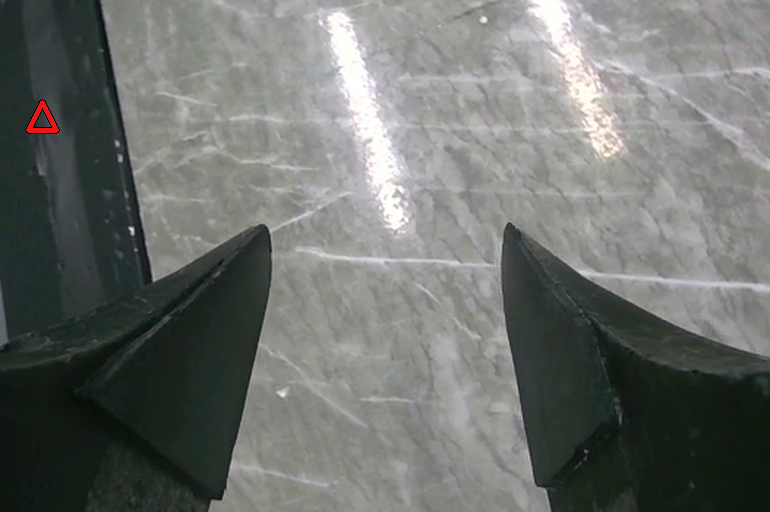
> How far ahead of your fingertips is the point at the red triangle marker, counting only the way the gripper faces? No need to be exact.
214mm
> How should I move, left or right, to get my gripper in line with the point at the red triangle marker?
Left
